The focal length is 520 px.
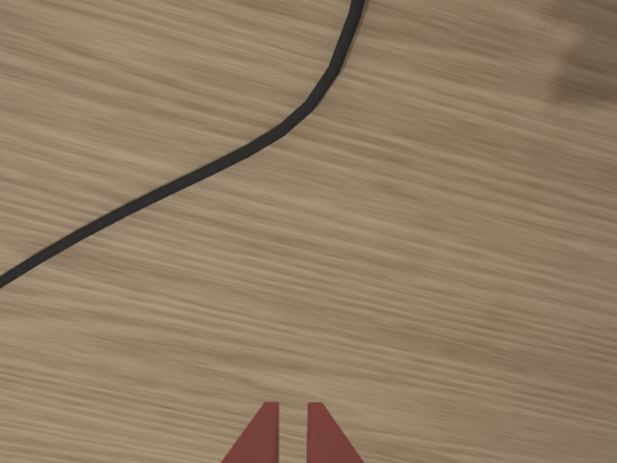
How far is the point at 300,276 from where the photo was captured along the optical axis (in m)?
0.21

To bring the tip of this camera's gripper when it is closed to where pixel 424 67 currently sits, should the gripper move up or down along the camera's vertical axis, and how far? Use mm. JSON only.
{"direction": "up", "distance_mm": 92}

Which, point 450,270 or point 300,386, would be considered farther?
point 300,386

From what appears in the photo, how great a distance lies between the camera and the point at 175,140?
0.18m

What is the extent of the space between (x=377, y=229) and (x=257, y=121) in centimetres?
6.0

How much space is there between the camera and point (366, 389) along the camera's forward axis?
23.3 cm

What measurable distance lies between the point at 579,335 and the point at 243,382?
0.14 metres

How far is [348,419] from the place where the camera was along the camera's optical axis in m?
0.24

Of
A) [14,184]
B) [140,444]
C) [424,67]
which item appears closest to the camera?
[424,67]

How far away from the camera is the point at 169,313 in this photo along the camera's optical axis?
21.7 centimetres

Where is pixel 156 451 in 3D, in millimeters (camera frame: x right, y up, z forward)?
(-73, -106, 252)

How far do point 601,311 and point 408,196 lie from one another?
0.317 feet

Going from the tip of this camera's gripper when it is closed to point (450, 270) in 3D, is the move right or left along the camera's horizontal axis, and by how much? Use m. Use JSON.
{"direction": "right", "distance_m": 0.059}

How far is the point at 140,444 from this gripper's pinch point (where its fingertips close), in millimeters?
180

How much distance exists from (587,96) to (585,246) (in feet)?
0.19

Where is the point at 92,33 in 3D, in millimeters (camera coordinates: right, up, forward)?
(-70, 65, 170)

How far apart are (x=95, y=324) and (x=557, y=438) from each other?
21.5cm

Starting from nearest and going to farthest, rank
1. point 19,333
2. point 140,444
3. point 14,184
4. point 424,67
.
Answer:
point 424,67 < point 14,184 < point 19,333 < point 140,444

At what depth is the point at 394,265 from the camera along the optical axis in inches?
8.10

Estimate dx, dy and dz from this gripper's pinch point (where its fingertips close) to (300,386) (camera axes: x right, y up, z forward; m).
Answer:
(-0.001, -0.031, 0.132)

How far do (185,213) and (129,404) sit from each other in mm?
102

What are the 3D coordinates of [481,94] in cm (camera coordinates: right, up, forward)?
(5.9, 4.6, 17.7)

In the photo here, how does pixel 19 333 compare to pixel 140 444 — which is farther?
pixel 140 444

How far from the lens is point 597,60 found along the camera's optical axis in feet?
0.56

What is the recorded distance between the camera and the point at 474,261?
0.671 ft

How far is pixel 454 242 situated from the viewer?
201mm
